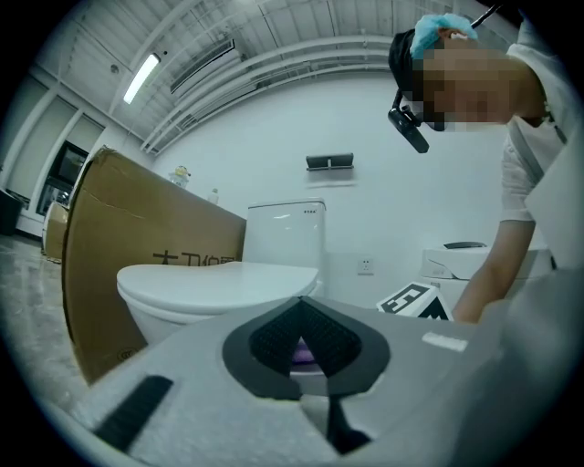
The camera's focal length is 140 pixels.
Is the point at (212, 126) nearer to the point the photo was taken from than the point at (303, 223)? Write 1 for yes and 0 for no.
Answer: 0
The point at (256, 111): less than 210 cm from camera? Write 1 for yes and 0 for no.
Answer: 1
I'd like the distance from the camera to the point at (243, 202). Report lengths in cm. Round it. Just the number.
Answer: 100
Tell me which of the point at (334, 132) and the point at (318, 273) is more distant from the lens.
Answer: point at (334, 132)
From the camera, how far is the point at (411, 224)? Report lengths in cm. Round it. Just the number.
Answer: 64
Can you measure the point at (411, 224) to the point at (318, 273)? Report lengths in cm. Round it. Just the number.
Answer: 60
